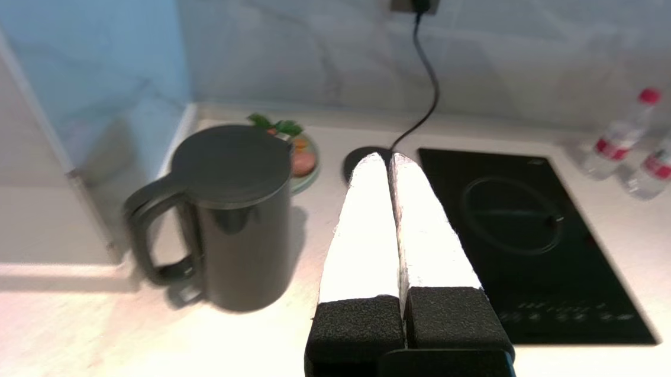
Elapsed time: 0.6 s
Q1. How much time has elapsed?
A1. 0.6 s

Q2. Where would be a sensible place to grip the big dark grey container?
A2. By its side handle

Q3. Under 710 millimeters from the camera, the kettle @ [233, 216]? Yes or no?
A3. Yes.

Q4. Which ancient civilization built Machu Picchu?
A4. The Inca

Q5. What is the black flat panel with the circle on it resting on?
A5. The light-coloured countertop

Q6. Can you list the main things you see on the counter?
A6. Grey kettle, black cooktop, clear bottles, bowl of food

